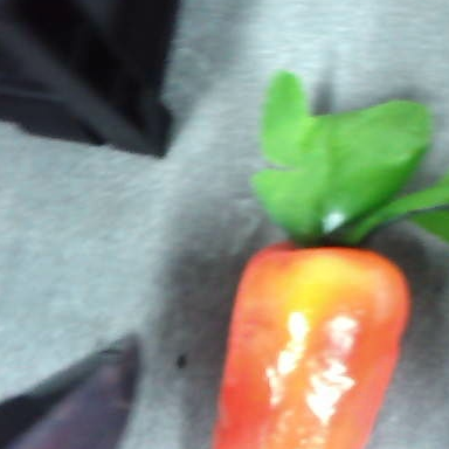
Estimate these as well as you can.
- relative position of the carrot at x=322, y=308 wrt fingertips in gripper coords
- right: 4 mm; up: 20 mm; back: 17 mm
